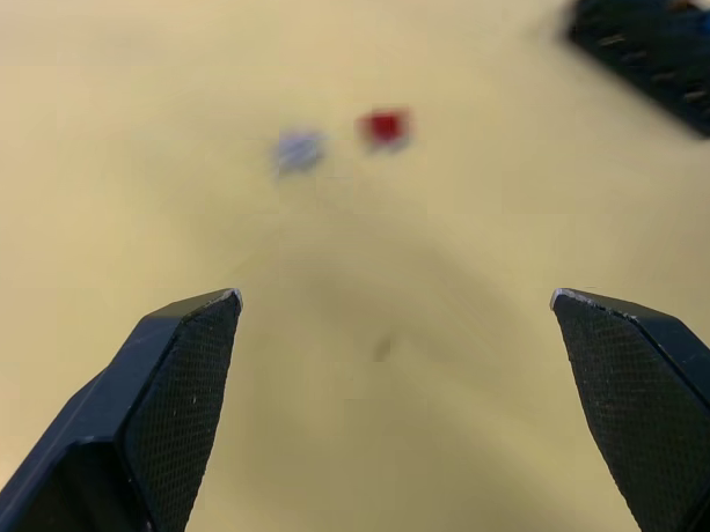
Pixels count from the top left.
camera-to-point column 663, row 88 distance	22.8 cm
distant one of point column 569, row 347, point column 641, row 397	point column 569, row 347
point column 615, row 458 range from camera	8.0 cm
spatial distance point column 615, row 458 to point column 663, row 88	22.1 cm
viewer distance to point column 661, row 458	6.7 cm
point column 694, row 109 observed depth	21.8 cm
